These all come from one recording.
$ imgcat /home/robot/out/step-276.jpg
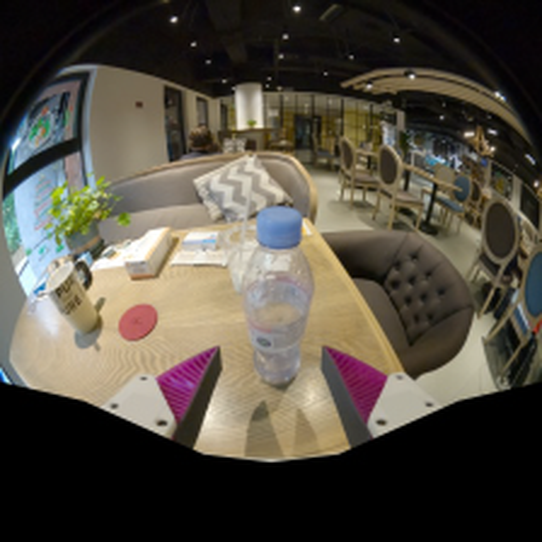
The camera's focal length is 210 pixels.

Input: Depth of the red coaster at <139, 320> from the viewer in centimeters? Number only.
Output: 33.3
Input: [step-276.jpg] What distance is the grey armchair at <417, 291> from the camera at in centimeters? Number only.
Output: 61.5
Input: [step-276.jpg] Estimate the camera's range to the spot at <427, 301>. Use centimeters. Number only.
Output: 55.9
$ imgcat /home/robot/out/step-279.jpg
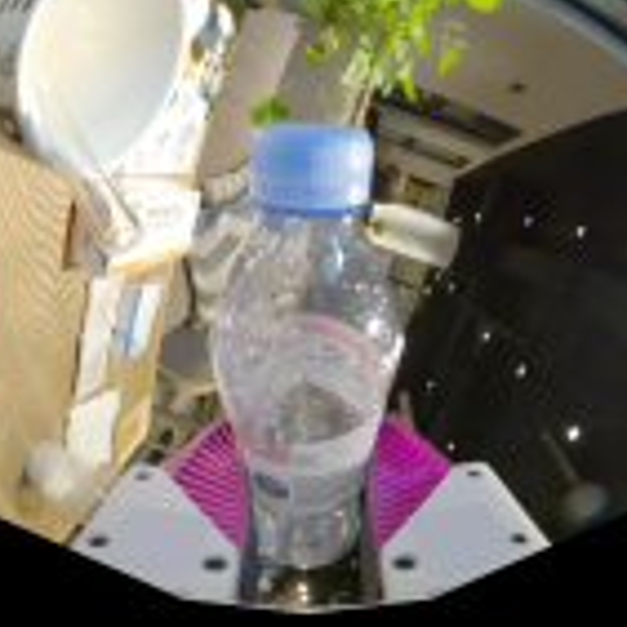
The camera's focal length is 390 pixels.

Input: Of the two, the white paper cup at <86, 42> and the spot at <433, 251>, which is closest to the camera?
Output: white paper cup at <86, 42>
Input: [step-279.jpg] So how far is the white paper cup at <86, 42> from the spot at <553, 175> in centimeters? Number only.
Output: 360.1
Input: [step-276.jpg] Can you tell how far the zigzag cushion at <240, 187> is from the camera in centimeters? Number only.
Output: 118.1
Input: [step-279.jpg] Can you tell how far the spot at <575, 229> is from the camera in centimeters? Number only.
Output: 247.9
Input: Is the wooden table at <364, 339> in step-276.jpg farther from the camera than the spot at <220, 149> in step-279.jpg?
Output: no
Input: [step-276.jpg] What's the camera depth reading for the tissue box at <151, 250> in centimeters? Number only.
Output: 43.6
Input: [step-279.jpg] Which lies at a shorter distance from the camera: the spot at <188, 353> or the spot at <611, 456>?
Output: spot at <188, 353>
